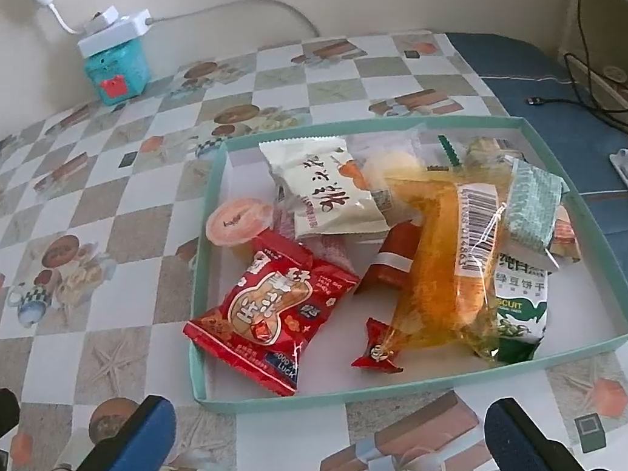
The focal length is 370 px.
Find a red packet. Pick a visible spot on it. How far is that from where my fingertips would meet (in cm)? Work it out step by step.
Where the fingertips would meet: at (330, 392), depth ~ 12.9 cm
Red packet: at (288, 292), depth ~ 20.1 cm
Forward = object depth - fingertip depth = 20.1 - 12.9 = 7.2 cm
Right of the fingertips ~ -2.2 cm
Down from the fingertips ~ -3.4 cm
Distance = sqrt(forward**2 + right**2 + down**2) = sqrt(7.2**2 + (-2.2)**2 + (-3.4)**2) = 8.3 cm
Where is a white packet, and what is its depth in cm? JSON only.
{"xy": [325, 186], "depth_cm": 22.8}
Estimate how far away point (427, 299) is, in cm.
17.6
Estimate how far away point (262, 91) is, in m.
0.407
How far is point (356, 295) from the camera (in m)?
0.247
